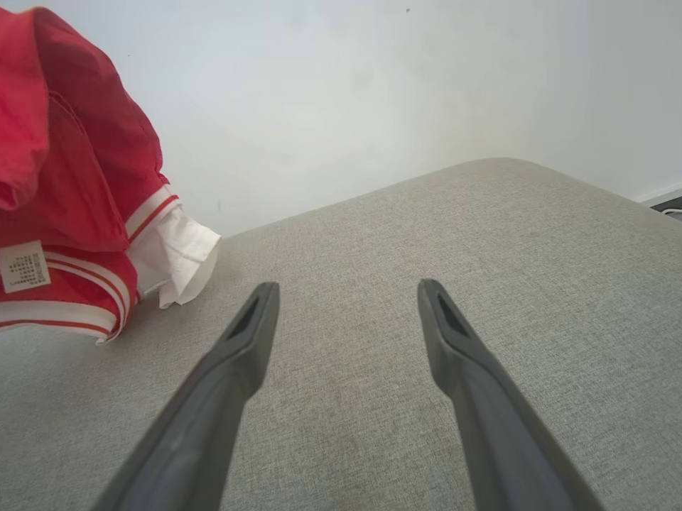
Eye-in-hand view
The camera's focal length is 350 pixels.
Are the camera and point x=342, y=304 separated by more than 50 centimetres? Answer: No.
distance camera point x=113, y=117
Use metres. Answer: Approximately 0.232 metres.
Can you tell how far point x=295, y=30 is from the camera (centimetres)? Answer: Estimated at 48.8 centimetres.
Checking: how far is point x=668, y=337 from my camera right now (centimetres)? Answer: 17.1 centimetres, roughly.
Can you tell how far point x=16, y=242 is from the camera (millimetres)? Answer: Its depth is about 211 millimetres.
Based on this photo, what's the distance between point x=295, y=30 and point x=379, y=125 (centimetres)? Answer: That's roughly 18.2 centimetres.
